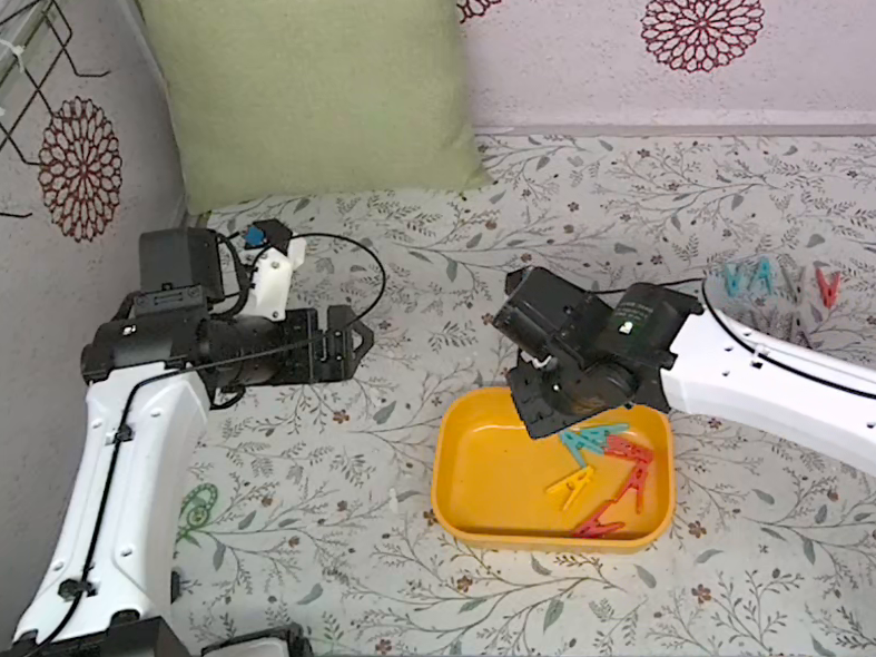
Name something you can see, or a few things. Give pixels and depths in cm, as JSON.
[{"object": "green cushion", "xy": [358, 8], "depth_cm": 96.7}]
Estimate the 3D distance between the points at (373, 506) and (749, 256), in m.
0.561
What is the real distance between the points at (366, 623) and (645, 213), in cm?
60.9
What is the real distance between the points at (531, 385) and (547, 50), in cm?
59.6
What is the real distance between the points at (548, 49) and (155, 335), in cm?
74.1
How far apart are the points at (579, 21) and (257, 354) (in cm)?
73.2
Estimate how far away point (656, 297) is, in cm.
59.6
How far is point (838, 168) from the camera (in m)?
1.205
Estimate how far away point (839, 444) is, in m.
0.514
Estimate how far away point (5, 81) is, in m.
0.792
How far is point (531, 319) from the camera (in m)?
0.637
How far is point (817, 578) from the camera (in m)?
0.841
